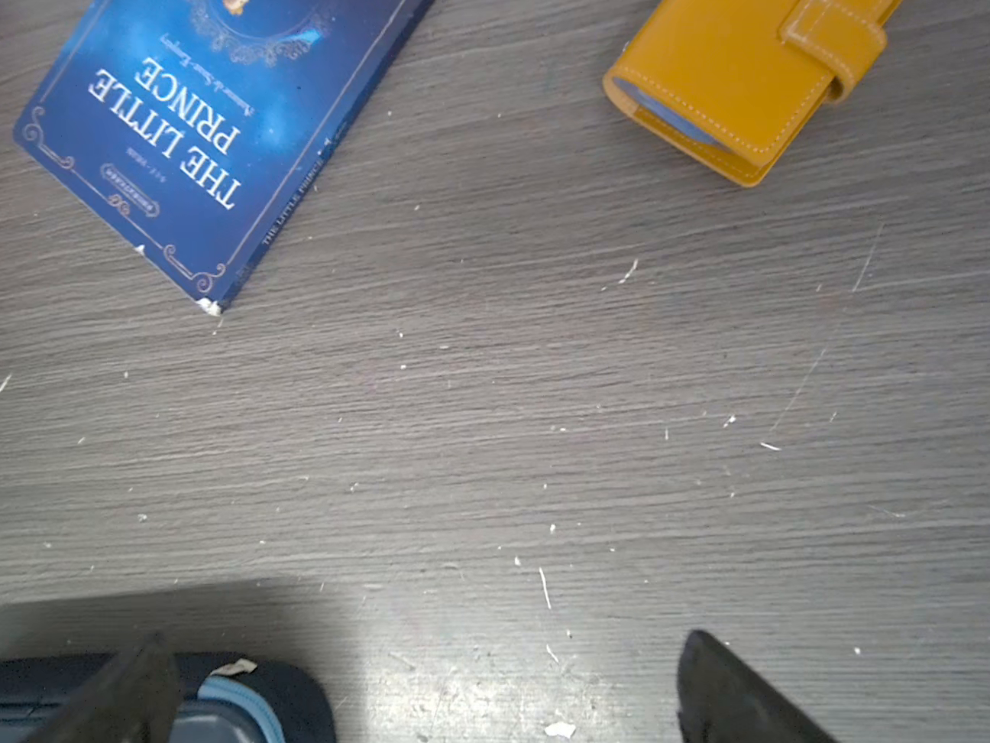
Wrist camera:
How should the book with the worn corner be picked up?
Gently, avoiding the worn corner.
how far to the blue book near (237, 88) from gripper tips in each direction
left by 92 millimeters / up by 86 millimeters / forward by 223 millimeters
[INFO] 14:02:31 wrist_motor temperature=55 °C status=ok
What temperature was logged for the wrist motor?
55 °C
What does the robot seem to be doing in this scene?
It seems to be hovering over a table of everyday items, perhaps about to pick one up, though the exact task isn't clear.
Looking down from my wrist, is the yellow wallet near (768, 42) off to my left?
no
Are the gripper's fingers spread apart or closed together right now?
The gripper is open, with its fingers well apart.
